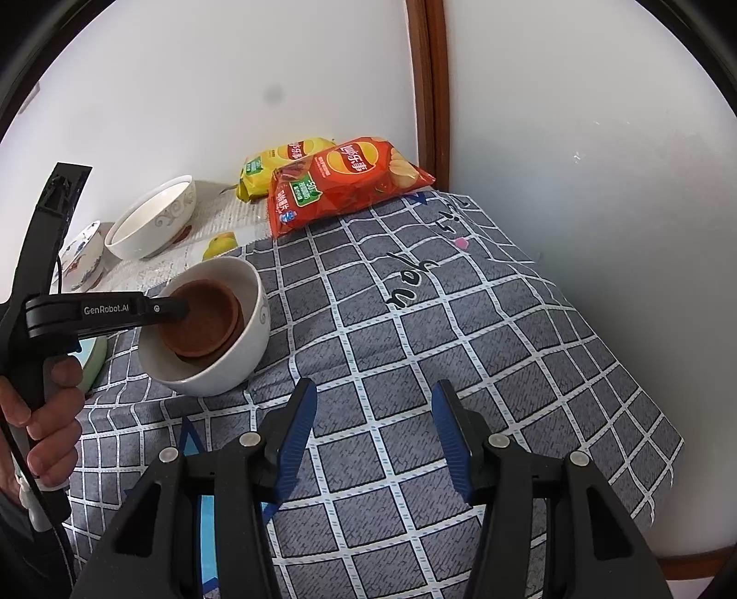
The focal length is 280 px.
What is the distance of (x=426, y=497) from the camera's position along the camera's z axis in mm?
146

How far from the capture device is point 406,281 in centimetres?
23.7

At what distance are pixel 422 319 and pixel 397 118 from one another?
1.539ft

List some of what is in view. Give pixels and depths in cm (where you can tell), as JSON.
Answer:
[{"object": "checked cloth", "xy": [461, 332], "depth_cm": 21.6}, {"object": "blue-patterned bowl", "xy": [83, 258]}]

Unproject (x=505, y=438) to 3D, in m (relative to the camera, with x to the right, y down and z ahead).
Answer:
(0.040, 0.038, 0.075)

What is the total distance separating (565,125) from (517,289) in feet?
0.693

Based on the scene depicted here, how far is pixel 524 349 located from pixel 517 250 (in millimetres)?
178

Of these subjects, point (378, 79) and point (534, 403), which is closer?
point (534, 403)

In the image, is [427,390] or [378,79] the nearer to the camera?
[427,390]

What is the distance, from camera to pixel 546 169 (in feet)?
0.912

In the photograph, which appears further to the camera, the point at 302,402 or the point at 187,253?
the point at 187,253

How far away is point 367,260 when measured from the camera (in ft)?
0.901

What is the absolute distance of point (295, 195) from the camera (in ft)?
0.972

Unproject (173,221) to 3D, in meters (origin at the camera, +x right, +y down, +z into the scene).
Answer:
(-0.302, -0.139, 0.331)

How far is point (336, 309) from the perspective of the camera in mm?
232

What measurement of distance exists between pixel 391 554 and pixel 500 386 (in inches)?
5.26

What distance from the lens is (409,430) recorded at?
0.573 feet

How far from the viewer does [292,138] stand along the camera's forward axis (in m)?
0.447
